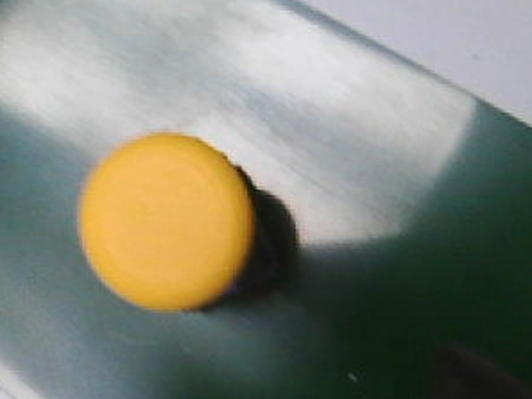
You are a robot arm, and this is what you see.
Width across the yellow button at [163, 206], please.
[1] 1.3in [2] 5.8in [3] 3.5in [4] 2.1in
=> [1] 1.3in
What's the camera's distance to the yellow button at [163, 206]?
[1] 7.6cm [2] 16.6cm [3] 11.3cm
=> [2] 16.6cm
